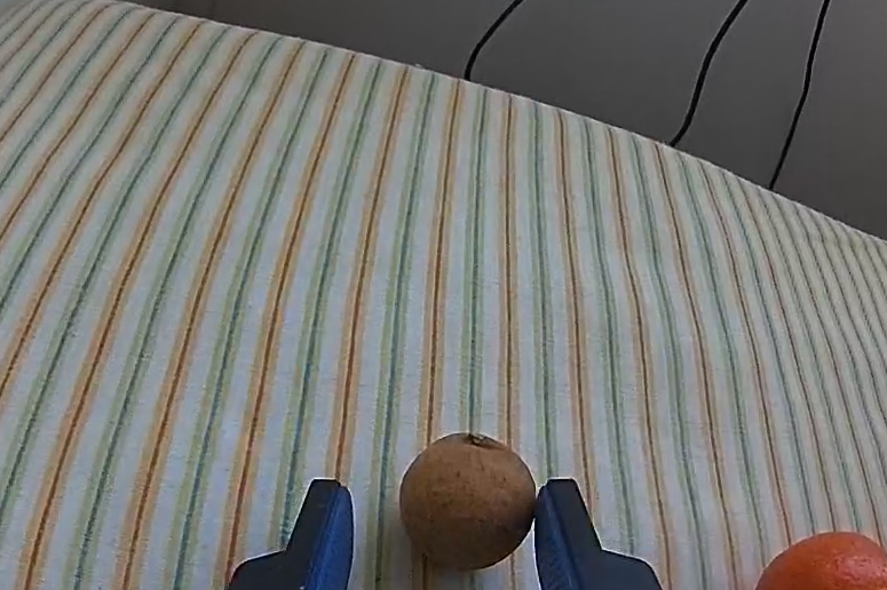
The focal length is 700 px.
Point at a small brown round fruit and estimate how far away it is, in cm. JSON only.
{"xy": [467, 500], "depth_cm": 11.6}
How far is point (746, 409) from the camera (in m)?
0.174
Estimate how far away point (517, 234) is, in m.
0.191
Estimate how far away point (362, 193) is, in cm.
18.5
